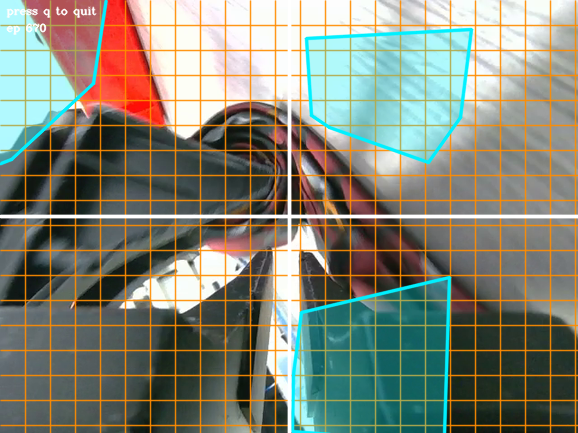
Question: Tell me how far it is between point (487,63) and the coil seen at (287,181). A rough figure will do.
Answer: 10 cm

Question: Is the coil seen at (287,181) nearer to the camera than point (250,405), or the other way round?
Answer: Point (250,405)

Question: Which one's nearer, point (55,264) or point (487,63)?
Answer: Point (487,63)

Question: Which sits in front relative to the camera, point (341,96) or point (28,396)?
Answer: Point (28,396)

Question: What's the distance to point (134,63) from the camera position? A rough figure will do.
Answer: 35 cm

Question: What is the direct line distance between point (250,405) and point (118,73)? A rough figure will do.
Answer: 36 cm

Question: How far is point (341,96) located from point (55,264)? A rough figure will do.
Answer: 12 cm

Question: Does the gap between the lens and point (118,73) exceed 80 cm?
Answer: No

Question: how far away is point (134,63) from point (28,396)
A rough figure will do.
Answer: 38 cm

